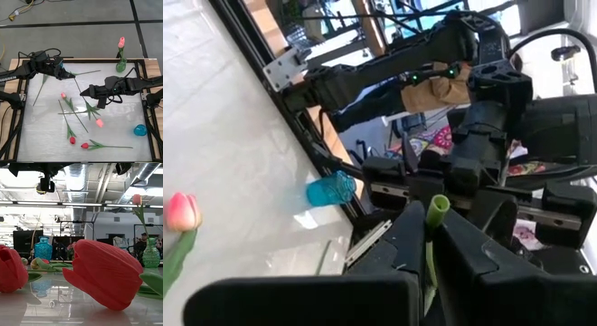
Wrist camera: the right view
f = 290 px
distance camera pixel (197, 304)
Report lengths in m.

I'd estimate 0.038 metres.

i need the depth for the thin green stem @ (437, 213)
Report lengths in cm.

Approximately 8.8 centimetres.

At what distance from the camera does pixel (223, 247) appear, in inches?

Pixel (223, 247) sits about 16.4 inches away.

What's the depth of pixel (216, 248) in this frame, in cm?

40.6 centimetres, roughly.

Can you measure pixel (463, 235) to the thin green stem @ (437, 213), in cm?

Estimated: 1.3 centimetres.

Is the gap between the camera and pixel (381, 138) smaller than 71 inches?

No.

